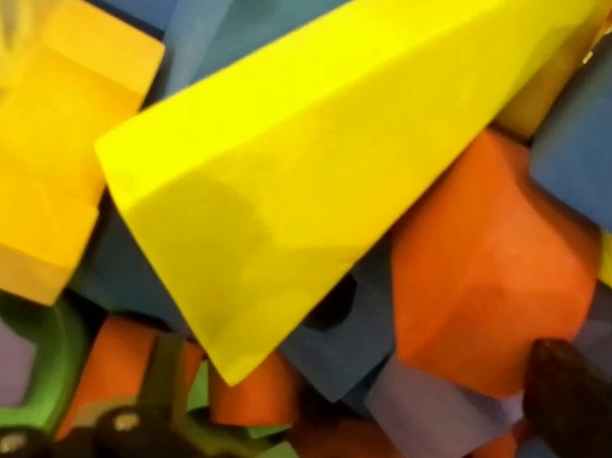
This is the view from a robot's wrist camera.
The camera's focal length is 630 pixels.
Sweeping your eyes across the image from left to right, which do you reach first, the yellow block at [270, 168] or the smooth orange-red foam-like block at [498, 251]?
The yellow block.
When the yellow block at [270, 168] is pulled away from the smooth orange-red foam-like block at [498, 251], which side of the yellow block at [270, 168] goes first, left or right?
Left.
